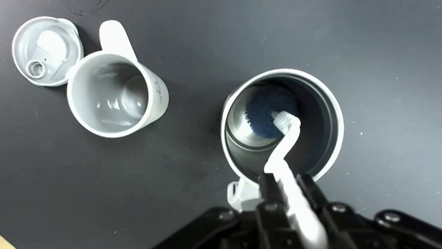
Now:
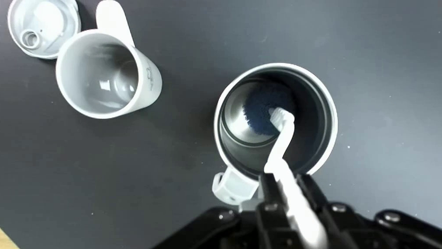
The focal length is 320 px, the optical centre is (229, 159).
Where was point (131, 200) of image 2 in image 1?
[151, 213]
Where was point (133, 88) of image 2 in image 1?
[142, 104]
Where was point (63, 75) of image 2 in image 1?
[74, 99]
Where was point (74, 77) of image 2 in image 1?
[84, 100]
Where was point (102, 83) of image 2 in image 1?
[111, 102]
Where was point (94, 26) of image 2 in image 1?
[98, 47]
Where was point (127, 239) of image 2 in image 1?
out of view
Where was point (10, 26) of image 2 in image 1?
[15, 58]
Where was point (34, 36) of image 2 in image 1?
[39, 65]
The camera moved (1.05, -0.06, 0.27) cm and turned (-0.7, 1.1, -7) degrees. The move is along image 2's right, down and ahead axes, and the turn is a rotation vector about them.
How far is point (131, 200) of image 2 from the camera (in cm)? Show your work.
In image 1: (151, 213)
Lens distortion: small
With the camera's turn undone = (151, 213) rotated by (0.7, -1.1, 7) degrees = (139, 199)
Parallax in x = 139 - 131 = 8 px, too small to triangulate
Depth by eye ≈ 47.1 cm
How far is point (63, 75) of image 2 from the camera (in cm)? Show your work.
In image 1: (74, 99)
Lens distortion: small
With the camera's turn undone = (74, 99) rotated by (0.7, -1.1, 7) degrees = (75, 75)
Parallax in x = 75 - 63 = 12 px
Pixels from centre = 75 - 229 = -154 px
Depth = (focal length · move right - pixels from centre · move ahead) / parallax = (320 · 1.05 - (-154) · 0.27) / 12 = (336 - (-41.58)) / 12 = 377.58 / 12 = 31.5 cm
